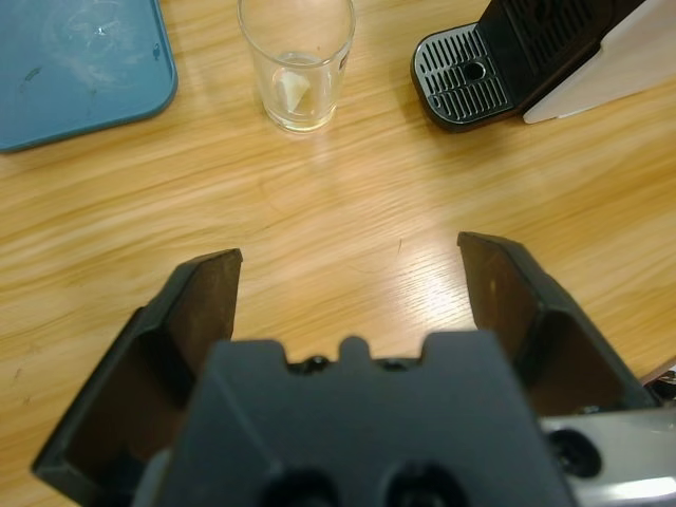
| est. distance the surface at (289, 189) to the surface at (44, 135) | 19.2cm |
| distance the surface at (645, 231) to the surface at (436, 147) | 23.3cm |
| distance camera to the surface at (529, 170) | 29.8cm |
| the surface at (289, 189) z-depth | 26.8cm |
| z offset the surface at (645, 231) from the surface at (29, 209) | 7.1cm |
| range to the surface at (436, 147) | 28.7cm |
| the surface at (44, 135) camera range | 23.6cm |
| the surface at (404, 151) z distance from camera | 28.3cm |
